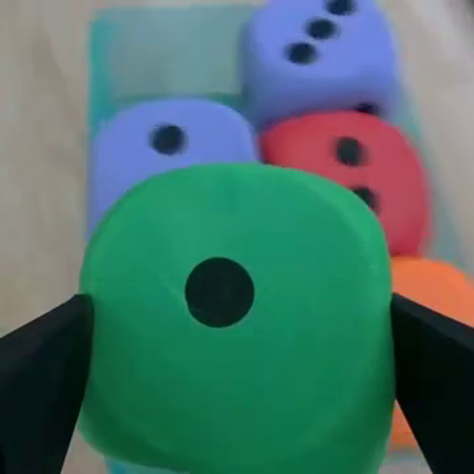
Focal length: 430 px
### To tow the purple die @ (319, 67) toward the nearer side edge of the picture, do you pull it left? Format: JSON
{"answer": "no"}

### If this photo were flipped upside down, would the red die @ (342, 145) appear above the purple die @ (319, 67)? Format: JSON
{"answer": "yes"}

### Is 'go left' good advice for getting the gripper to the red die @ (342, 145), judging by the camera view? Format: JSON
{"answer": "no"}

